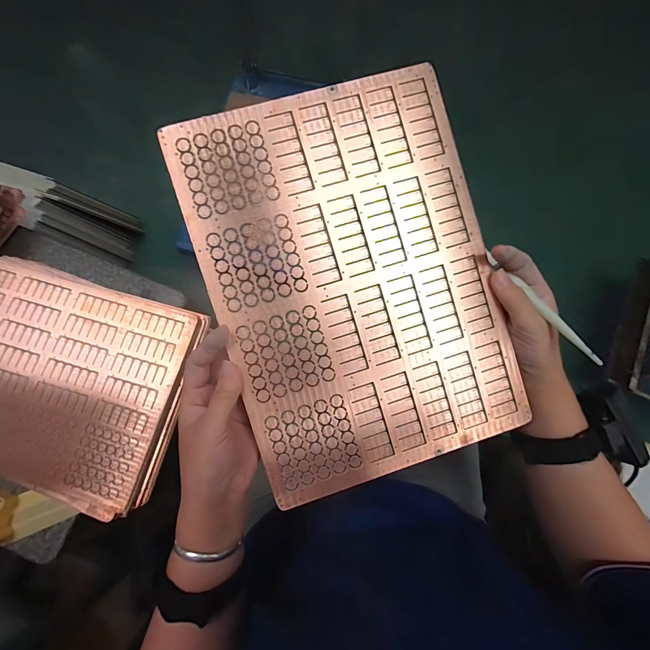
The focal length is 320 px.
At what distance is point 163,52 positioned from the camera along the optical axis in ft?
4.360

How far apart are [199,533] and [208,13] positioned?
1932mm

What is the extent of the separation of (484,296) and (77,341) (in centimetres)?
47.2

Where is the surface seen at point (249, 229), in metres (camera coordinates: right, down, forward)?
(-0.064, -0.080, 0.263)

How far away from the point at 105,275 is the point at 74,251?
6.7 cm

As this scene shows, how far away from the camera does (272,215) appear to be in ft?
0.869

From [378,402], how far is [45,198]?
36.44 inches

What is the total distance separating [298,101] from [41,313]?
40.8cm

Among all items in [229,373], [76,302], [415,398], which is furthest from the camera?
[76,302]

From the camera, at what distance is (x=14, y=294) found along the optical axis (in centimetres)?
40.0

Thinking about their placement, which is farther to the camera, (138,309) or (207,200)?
(138,309)

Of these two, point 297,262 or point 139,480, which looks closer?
point 297,262

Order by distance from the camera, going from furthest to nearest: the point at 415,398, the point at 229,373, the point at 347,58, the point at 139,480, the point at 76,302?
the point at 347,58, the point at 76,302, the point at 139,480, the point at 415,398, the point at 229,373

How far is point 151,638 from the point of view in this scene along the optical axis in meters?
0.251

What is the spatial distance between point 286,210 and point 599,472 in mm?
368

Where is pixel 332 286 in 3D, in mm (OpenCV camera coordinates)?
(6, -33, 273)

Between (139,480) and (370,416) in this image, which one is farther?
(139,480)

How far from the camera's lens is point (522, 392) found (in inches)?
11.60

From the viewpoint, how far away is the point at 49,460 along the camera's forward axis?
0.361 meters

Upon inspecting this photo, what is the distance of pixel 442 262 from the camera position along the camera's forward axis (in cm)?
28.5

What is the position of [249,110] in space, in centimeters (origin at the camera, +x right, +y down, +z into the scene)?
(-6.3, -17.9, 26.4)

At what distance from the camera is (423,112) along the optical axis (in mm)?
282

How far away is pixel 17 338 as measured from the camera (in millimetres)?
387
